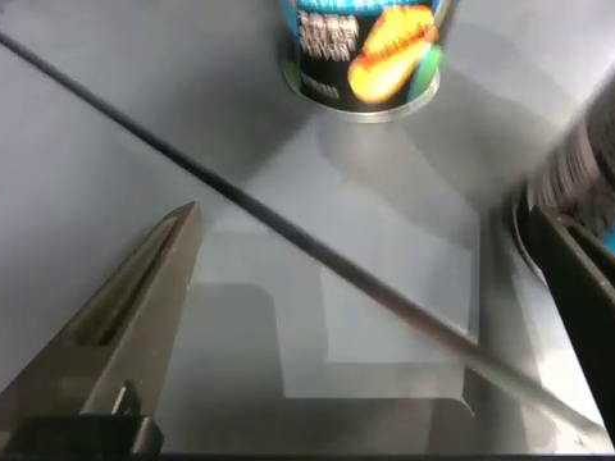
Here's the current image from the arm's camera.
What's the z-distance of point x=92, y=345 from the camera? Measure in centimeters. 8.0 cm
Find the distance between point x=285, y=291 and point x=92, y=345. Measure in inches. 2.6 in
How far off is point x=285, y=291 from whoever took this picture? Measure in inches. 5.4 in
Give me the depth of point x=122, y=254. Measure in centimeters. 14.5 cm
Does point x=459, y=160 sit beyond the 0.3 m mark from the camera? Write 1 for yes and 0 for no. 0
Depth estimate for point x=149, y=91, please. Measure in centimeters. 18.3 cm
